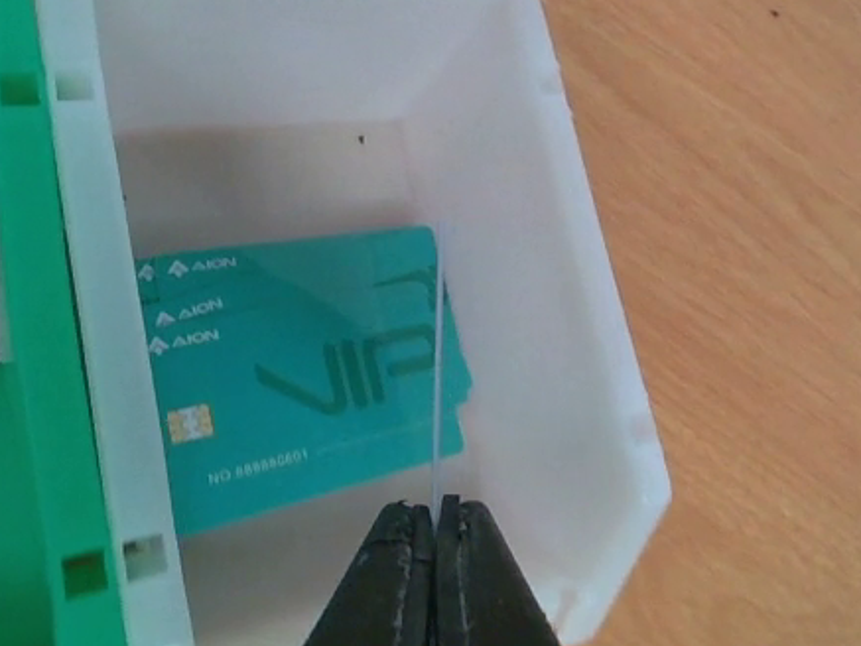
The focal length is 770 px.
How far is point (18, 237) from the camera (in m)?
0.138
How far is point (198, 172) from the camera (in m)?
0.234
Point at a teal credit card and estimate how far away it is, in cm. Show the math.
Location: (292, 355)
Opposite edges: (290, 243), (329, 492)
Span in the image = sqrt((329 - 290)^2 + (492 - 243)^2) = 252 px
Actual span: about 7.1 cm
Depth = focal length * actual span / span in the image = 770 * 7.1 / 252 = 21.7 cm
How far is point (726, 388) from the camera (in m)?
0.297
